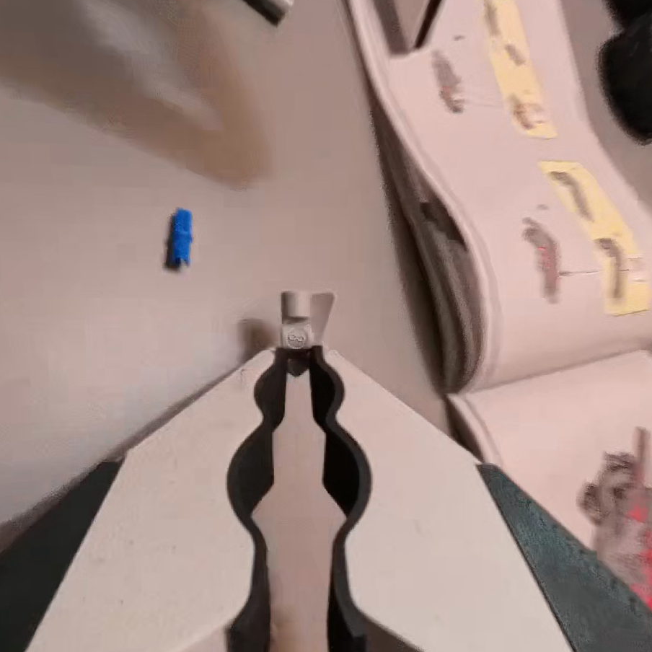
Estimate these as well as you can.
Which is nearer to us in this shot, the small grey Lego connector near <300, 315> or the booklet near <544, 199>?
The small grey Lego connector.

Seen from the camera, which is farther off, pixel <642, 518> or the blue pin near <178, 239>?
Pixel <642, 518>.

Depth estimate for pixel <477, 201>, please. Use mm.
206 millimeters.

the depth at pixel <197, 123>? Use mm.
173 millimeters.

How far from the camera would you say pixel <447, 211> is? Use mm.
198 millimeters.

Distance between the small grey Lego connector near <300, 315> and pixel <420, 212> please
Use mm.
77 millimeters.

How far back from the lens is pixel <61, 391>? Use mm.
131 millimeters.

